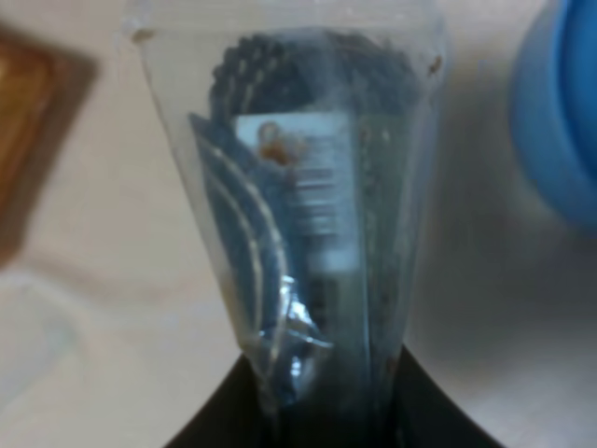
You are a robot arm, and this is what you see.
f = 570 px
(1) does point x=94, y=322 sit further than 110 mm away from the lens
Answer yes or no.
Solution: yes
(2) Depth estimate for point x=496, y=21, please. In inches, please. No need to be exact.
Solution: 9
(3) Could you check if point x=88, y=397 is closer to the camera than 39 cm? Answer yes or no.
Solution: yes
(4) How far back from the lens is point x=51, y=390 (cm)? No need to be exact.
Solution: 21
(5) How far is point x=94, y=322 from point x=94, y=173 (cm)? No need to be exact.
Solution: 6
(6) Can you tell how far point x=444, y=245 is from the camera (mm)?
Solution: 221
